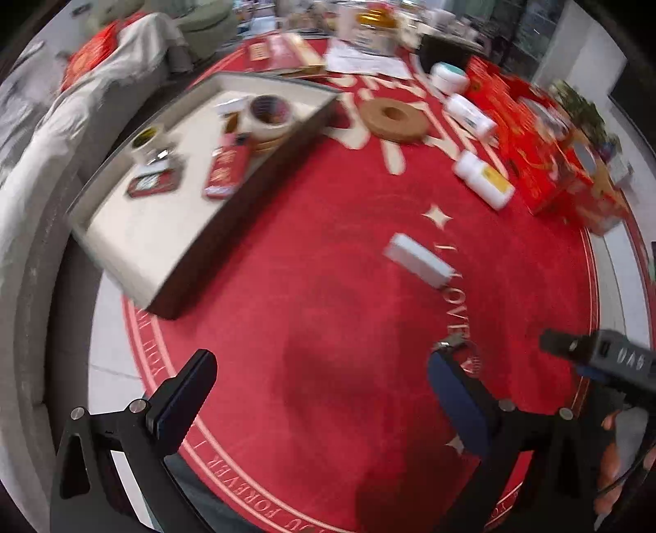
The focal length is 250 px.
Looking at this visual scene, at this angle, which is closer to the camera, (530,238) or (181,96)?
(530,238)

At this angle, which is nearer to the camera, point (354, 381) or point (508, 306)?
point (354, 381)

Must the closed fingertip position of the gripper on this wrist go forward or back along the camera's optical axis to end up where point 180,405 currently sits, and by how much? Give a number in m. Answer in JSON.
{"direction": "back", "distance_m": 0.058}

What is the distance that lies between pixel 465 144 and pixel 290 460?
0.38 m

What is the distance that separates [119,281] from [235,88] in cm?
30.6

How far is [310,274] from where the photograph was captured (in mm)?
185

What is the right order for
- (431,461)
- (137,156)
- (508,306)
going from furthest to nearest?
(137,156) → (508,306) → (431,461)

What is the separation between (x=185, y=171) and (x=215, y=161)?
0.163ft

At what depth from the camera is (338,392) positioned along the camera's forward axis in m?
0.16

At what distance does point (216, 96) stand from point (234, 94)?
0.03m

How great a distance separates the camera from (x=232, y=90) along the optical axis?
0.28 meters

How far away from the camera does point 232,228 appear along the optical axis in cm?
19.4

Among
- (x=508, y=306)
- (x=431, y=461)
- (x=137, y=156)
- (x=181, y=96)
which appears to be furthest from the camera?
(x=181, y=96)

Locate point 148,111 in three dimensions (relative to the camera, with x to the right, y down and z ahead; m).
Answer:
(-0.988, -0.963, 0.932)

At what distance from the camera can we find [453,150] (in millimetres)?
245

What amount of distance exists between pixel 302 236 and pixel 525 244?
233 mm

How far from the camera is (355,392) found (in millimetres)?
158

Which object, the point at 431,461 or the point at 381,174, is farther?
the point at 381,174

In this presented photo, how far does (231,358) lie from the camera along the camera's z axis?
6.42 inches

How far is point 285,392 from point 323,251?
10.7 cm

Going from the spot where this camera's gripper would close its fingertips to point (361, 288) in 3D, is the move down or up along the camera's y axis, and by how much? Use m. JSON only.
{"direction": "up", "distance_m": 0.029}

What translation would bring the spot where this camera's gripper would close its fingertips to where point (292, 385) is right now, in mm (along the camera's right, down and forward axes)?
(-19, 36, 28)

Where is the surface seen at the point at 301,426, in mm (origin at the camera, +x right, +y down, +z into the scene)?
(-14, 98, 149)

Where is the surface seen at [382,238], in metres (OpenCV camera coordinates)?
(0.049, -0.034, 0.198)

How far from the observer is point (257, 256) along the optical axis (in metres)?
0.19

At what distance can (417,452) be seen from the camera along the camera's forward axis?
0.465 feet

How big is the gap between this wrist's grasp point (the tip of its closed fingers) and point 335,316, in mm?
47
